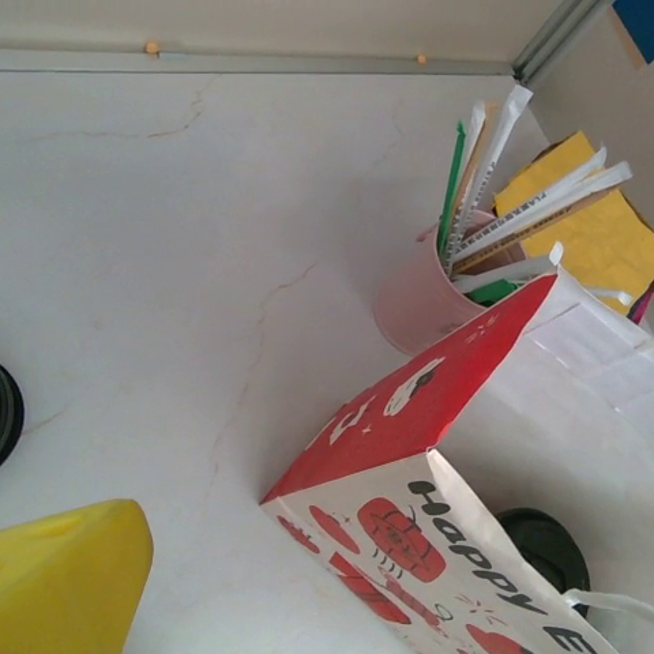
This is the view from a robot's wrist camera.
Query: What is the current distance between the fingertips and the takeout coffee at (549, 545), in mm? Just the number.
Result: 288
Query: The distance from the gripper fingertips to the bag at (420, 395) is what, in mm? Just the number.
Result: 142
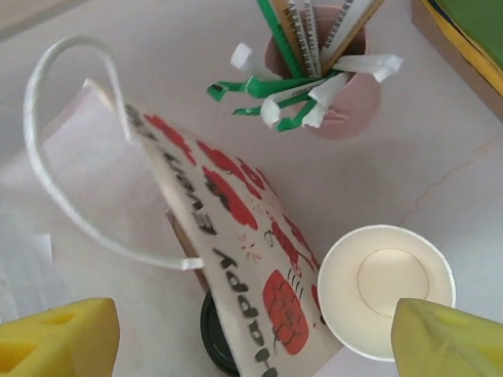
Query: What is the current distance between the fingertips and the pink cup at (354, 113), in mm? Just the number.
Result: 322
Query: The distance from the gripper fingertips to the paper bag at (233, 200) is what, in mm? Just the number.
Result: 186
